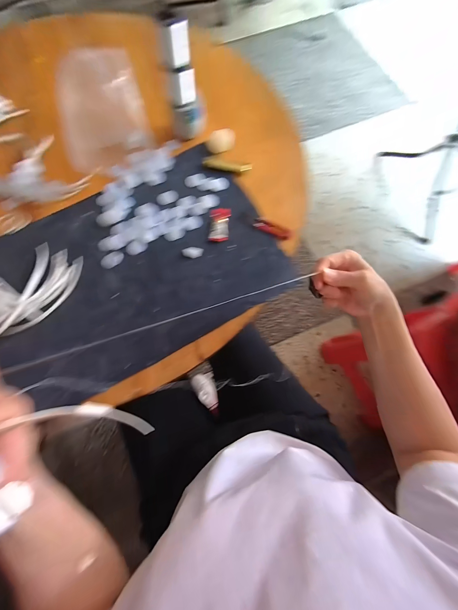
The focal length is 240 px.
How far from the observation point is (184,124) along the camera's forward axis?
490 millimetres

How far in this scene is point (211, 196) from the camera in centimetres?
46.7

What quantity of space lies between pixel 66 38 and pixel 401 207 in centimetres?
146.5

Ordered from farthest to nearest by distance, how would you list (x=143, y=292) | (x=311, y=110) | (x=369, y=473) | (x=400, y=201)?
(x=311, y=110) > (x=400, y=201) > (x=369, y=473) > (x=143, y=292)

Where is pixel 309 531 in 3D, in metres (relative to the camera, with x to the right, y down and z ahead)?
(0.061, 0.173, 0.187)

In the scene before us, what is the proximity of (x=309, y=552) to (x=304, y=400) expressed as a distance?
0.361 meters

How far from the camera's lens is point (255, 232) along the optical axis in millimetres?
445

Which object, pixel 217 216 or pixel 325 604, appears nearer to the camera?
pixel 325 604

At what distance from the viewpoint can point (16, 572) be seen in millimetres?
212

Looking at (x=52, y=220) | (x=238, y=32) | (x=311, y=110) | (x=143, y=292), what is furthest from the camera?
(x=238, y=32)

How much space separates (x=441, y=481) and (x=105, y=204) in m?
0.606

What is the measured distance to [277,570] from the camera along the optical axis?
168 millimetres

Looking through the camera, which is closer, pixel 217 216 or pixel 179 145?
pixel 217 216

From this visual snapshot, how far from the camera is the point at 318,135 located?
4.936 feet

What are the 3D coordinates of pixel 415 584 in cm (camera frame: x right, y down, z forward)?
(11.5, 17.2, 15.0)

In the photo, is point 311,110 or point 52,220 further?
point 311,110

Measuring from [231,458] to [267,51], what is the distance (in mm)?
2373

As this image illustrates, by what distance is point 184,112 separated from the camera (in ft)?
1.564

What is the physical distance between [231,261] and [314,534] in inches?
14.15

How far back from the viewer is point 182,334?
38.3 centimetres

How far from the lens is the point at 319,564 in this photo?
6.49 inches

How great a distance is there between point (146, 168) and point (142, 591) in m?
0.581

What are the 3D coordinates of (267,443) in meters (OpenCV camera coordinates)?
(0.059, 0.212, 0.373)
